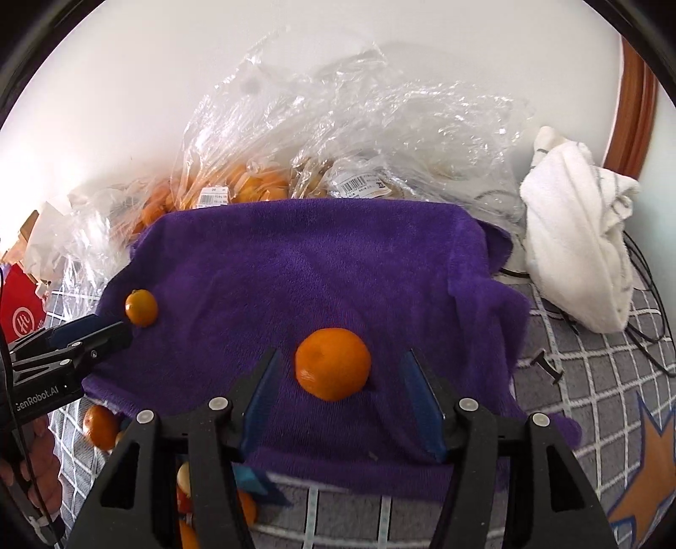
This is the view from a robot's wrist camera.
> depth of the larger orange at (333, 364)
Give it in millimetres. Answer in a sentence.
Relative to the camera, the larger orange at (333, 364) sits at a depth of 131 mm.
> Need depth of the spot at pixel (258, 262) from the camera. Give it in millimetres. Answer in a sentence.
The spot at pixel (258, 262) lies at roughly 228 mm from the camera.
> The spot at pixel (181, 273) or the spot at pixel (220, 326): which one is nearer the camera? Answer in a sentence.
Of the spot at pixel (181, 273) and the spot at pixel (220, 326), the lower depth value goes to the spot at pixel (220, 326).
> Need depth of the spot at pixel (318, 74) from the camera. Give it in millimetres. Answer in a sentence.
The distance between the lens and the spot at pixel (318, 74) is 230 mm.
